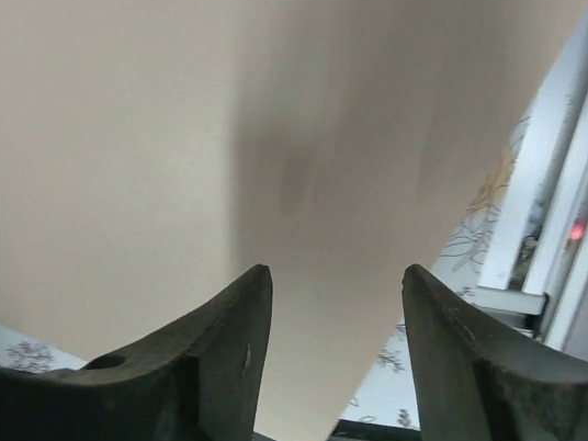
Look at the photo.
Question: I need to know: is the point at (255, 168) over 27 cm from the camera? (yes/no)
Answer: no

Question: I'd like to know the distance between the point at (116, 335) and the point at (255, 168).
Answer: about 9.4 cm

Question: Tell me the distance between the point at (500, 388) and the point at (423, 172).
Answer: about 12.8 cm

